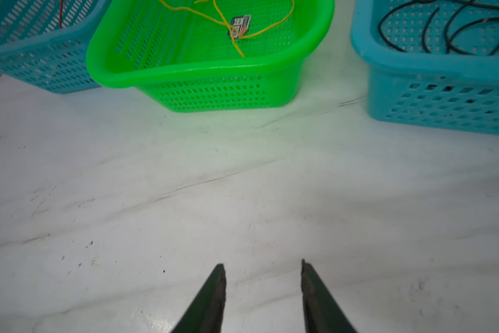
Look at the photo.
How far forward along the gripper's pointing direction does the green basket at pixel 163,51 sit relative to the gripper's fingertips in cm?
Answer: ~27.5cm
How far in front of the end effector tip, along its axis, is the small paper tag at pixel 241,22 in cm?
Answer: ~33.2cm
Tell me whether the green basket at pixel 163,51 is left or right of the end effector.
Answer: left
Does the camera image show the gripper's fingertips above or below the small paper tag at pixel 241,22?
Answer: below
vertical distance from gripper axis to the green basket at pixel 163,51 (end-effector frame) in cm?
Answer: 10.2cm up
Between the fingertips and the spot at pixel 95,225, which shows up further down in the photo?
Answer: the fingertips
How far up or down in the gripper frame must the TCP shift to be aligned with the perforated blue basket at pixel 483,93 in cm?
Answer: 6.9cm up
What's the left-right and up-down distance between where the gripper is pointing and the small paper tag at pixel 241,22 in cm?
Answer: 4.0cm to the left / 14.5cm up
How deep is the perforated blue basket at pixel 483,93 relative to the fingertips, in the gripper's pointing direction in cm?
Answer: ~8.9cm
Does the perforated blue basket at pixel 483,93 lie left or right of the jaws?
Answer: right
